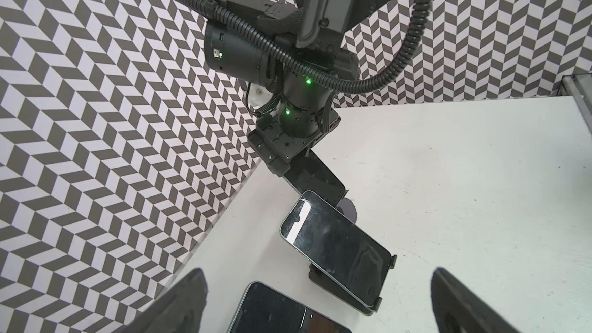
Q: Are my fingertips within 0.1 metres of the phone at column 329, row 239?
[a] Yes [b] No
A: b
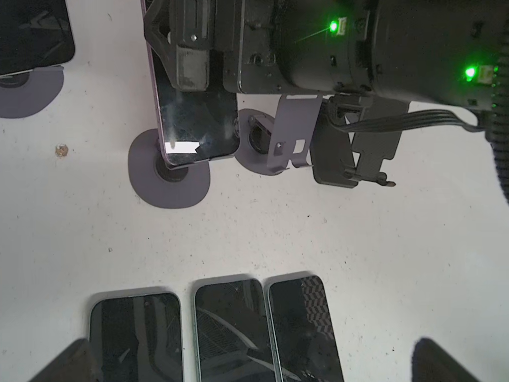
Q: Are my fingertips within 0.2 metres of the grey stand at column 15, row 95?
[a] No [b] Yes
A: a
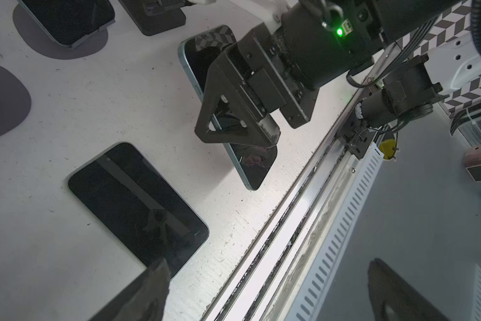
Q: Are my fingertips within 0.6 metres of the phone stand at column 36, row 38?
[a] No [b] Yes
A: b
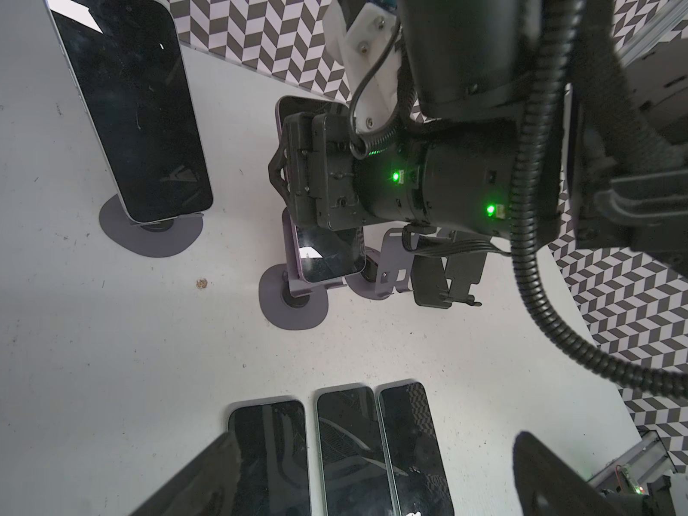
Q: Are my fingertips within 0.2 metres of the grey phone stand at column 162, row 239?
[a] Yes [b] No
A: b
